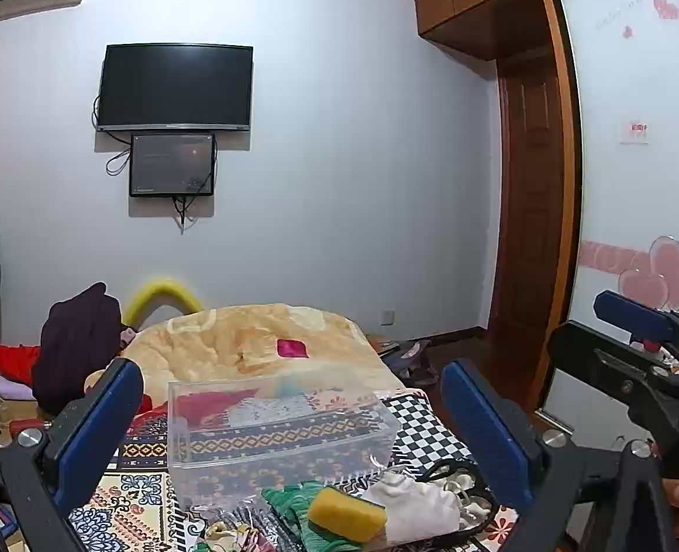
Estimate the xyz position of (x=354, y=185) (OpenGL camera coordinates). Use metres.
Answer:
(0.088, 0.491, -1.916)

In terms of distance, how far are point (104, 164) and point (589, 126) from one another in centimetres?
213.6

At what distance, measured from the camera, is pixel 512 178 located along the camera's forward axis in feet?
7.26

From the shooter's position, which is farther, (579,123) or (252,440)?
(579,123)

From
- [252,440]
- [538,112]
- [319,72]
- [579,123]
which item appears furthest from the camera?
[538,112]

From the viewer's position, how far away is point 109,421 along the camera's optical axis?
7.9 cm

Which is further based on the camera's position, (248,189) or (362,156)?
(362,156)

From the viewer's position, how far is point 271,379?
47.7cm

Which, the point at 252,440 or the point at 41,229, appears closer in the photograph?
the point at 252,440

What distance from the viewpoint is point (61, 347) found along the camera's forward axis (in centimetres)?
74.9

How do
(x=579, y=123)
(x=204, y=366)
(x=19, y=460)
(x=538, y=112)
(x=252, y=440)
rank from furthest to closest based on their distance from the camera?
(x=538, y=112) > (x=579, y=123) > (x=204, y=366) > (x=252, y=440) > (x=19, y=460)

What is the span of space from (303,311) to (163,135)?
1030 millimetres

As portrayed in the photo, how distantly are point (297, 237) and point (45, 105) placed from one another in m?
1.49

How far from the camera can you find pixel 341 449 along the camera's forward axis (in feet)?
1.17

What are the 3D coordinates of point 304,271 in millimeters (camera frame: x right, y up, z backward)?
(-182, 22, -1898)

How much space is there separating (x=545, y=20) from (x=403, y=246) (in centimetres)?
163.2

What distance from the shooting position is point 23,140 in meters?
1.12

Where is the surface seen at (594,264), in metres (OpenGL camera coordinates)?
(1.021, 0.029, -1.165)

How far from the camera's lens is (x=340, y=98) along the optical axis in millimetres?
1781

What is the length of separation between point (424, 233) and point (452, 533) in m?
2.01

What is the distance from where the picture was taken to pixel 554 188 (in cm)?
188.3

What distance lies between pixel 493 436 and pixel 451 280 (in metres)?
2.40

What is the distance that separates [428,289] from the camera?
2.30 m
